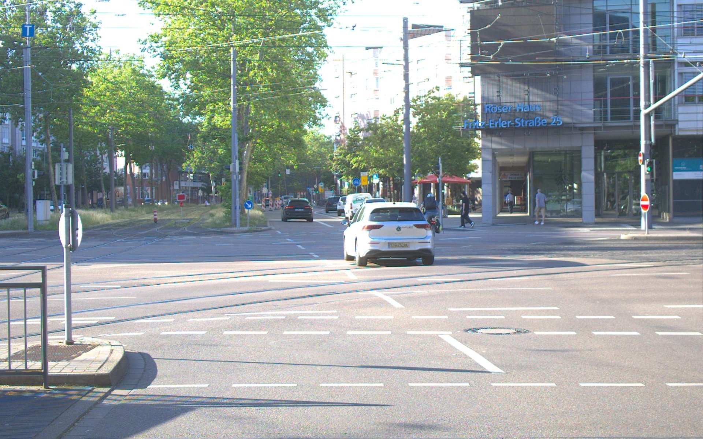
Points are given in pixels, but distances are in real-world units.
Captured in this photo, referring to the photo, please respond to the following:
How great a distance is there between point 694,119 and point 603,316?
46.2 metres

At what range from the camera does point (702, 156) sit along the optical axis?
204ft

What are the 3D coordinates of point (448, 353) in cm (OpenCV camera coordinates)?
(98, 136, 1238)

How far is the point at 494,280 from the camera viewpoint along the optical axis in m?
23.2

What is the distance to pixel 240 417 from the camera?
890 cm

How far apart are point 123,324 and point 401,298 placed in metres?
4.71

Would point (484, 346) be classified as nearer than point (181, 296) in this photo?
Yes

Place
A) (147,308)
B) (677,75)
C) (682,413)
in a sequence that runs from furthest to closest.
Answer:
(677,75)
(147,308)
(682,413)

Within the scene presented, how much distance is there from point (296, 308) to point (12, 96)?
54.9 meters

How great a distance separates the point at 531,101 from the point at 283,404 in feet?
179

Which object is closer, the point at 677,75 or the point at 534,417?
the point at 534,417

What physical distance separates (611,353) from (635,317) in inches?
149

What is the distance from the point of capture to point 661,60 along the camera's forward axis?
62.0 metres

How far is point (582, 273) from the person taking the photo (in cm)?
2495

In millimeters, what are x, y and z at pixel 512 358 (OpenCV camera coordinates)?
(1567, 1365, 12009)

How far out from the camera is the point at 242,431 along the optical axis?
8.24 m

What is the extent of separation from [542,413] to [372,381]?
204 centimetres

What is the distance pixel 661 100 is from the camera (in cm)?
5789

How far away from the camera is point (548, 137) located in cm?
6367

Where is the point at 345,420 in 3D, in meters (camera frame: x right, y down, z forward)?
(-0.03, 1.40, 8.62)

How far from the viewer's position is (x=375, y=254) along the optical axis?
2742cm

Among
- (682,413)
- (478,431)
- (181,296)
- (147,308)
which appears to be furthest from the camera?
(181,296)

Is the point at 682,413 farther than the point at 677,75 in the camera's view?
No
